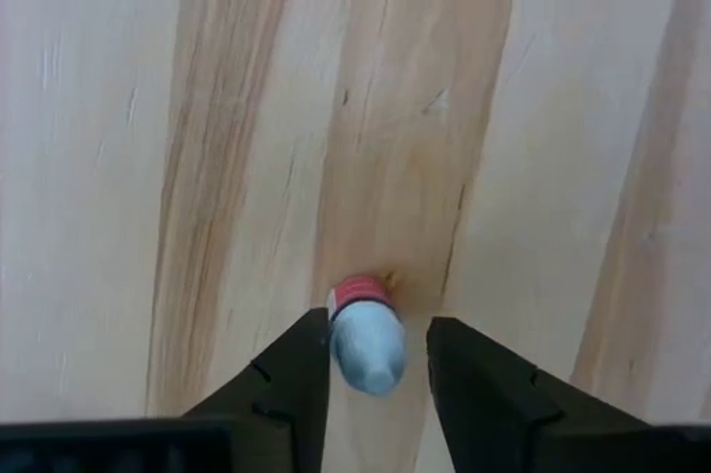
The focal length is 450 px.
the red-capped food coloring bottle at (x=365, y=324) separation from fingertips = 9 millimetres
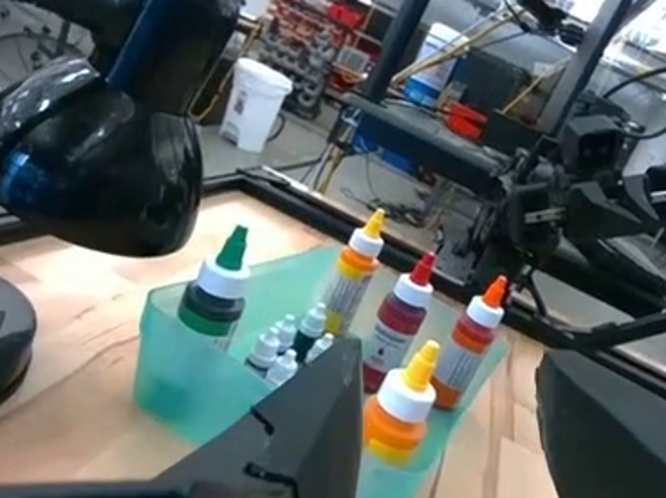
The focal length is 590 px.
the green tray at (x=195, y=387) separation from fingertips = 263 millimetres
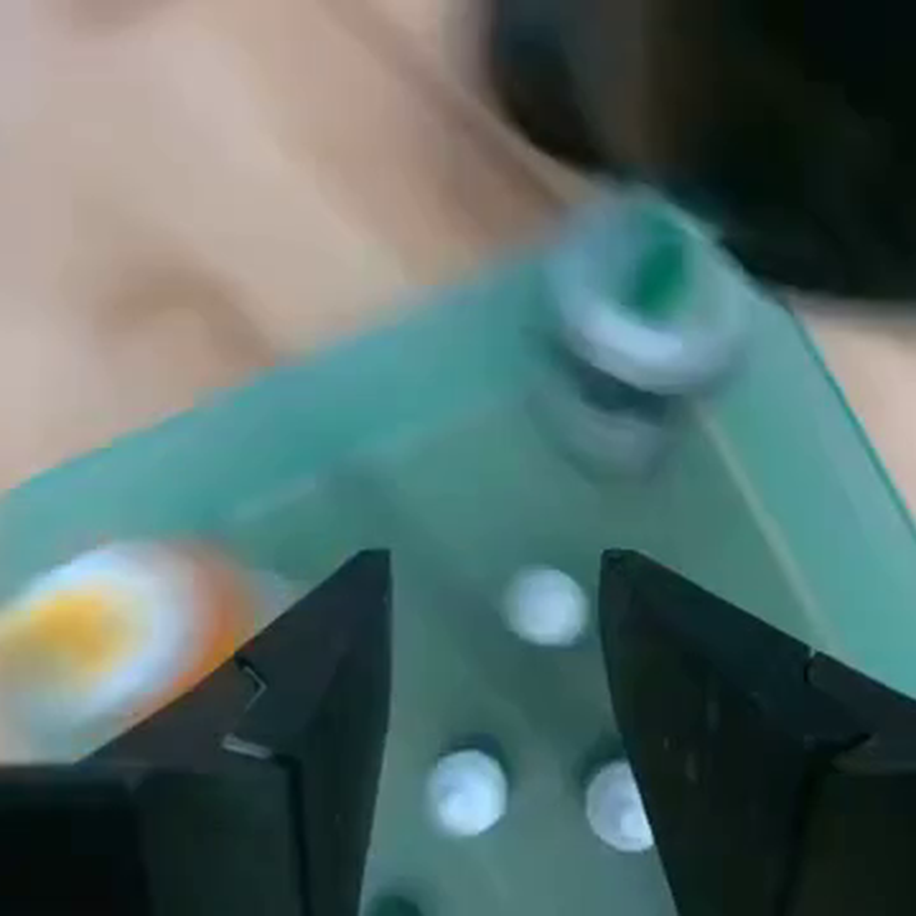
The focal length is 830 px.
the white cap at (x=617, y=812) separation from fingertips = 118 millimetres
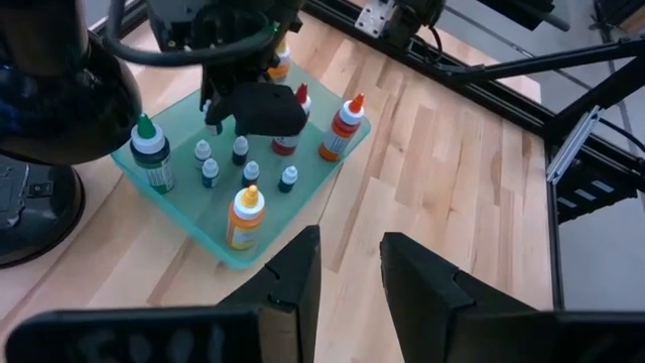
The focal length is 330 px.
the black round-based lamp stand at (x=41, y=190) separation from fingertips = 347 millimetres
